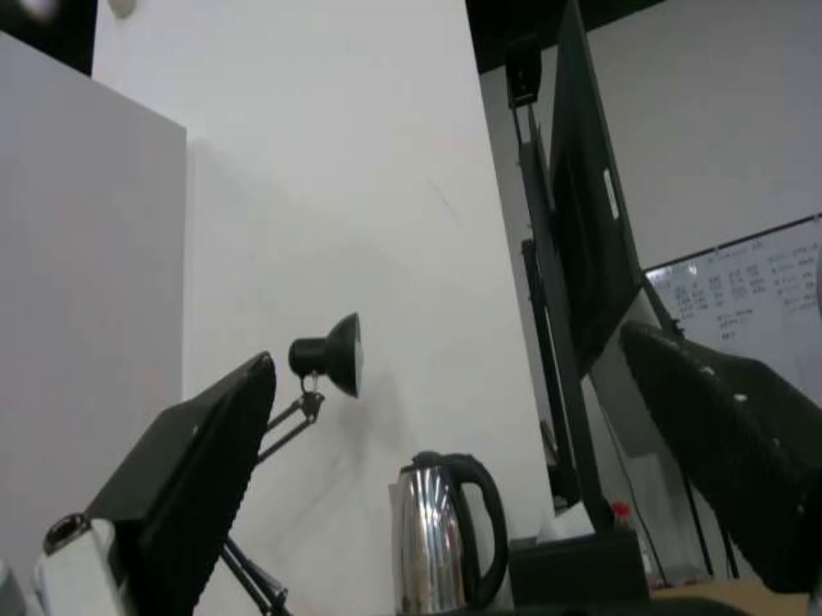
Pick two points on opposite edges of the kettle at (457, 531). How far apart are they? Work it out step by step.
Real size: about 20.0 cm
Opposite edges: (393, 533), (506, 531)
Size in the image = sqrt((506 - 393)^2 + (533 - 531)^2) = 113 px
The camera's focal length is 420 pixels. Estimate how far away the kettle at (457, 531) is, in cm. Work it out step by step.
Distance = focal length * real size / size in the image = 420 * 20.0 / 113 = 74.3 cm
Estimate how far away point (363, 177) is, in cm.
100.0
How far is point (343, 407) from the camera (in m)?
0.948
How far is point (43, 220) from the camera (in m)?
0.830
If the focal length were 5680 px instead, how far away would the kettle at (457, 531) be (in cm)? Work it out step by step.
Distance = focal length * real size / size in the image = 5680 * 20.0 / 113 = 1005.3 cm
